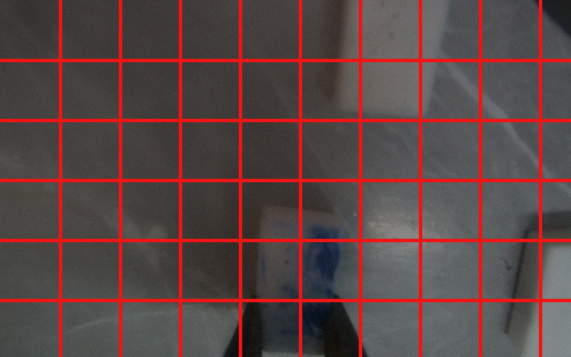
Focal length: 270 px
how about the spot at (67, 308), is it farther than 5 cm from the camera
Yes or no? yes
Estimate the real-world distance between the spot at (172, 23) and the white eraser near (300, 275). about 7.7 cm
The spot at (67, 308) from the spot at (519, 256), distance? about 16.4 cm
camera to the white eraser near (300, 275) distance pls about 8.6 cm
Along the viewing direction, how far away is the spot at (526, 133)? about 7.9 cm
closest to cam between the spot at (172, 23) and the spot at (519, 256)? the spot at (172, 23)
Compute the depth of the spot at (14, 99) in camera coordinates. about 8.2 cm
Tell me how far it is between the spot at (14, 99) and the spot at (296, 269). about 9.6 cm
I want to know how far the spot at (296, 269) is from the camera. about 8.5 cm
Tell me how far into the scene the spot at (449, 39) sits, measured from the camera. about 7.1 cm
